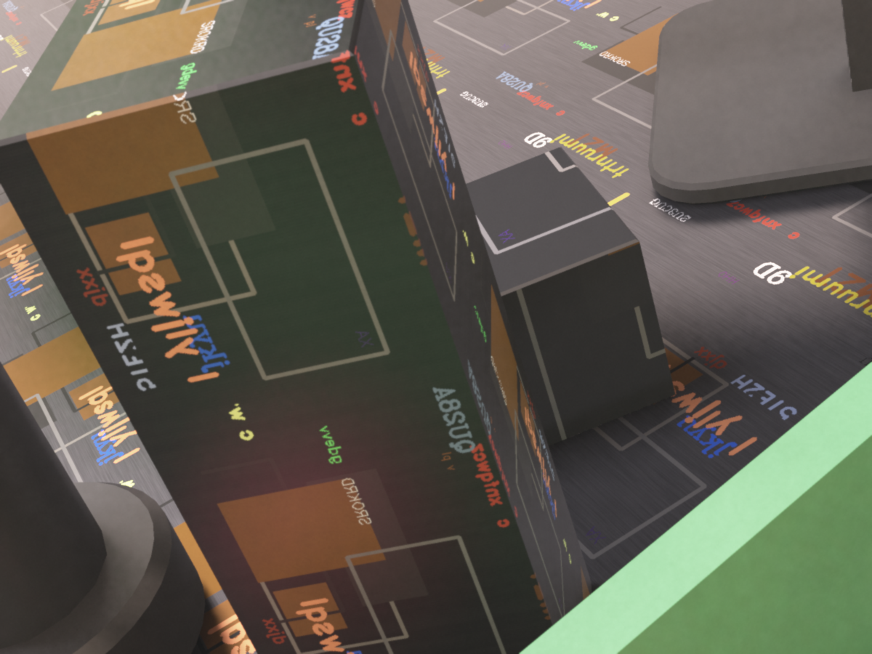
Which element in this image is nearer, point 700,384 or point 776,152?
point 700,384

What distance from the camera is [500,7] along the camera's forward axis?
739mm

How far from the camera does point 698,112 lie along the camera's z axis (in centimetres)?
56.4

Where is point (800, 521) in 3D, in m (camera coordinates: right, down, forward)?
(0.062, 0.033, 0.229)

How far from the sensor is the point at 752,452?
1.344 feet

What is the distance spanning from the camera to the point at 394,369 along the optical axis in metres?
0.256

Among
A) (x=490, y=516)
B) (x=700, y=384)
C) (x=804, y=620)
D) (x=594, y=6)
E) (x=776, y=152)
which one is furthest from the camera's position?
(x=594, y=6)

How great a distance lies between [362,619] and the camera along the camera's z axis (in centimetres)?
29.8

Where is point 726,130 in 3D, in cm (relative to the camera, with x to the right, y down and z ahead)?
(11.9, -8.0, 54.6)

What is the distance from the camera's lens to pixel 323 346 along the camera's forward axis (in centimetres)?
25.4

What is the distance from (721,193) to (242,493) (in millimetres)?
298

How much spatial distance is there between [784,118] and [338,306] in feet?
1.125

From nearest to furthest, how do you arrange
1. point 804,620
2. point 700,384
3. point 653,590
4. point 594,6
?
point 653,590, point 804,620, point 700,384, point 594,6

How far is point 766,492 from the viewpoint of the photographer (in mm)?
229

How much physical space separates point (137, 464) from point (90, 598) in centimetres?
11.0

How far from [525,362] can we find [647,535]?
65 millimetres

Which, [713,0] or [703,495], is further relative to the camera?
[713,0]

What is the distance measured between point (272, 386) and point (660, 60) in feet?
1.313

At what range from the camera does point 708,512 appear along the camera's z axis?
22.9 cm

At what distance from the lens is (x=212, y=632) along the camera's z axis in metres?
0.414

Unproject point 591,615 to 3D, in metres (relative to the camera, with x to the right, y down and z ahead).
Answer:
(0.025, 0.047, 0.219)

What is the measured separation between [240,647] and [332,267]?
199 millimetres

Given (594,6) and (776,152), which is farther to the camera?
(594,6)
